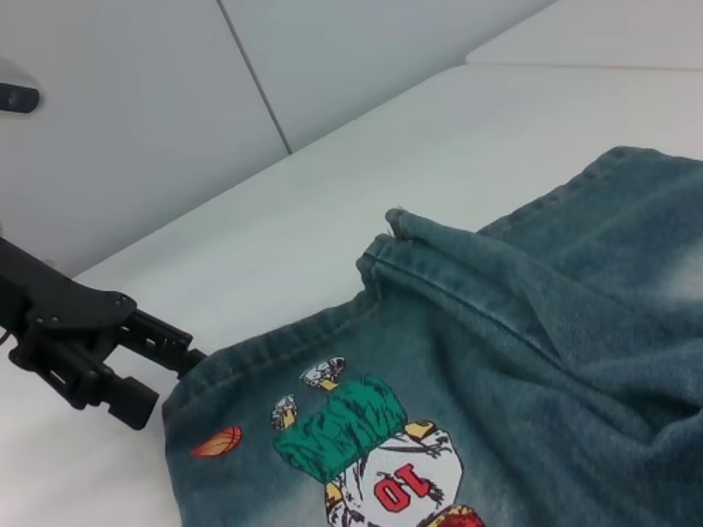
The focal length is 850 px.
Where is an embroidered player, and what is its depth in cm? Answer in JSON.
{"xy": [387, 471], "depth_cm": 36.4}
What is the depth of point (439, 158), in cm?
67.0
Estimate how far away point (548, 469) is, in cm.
30.9
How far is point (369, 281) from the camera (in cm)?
46.5
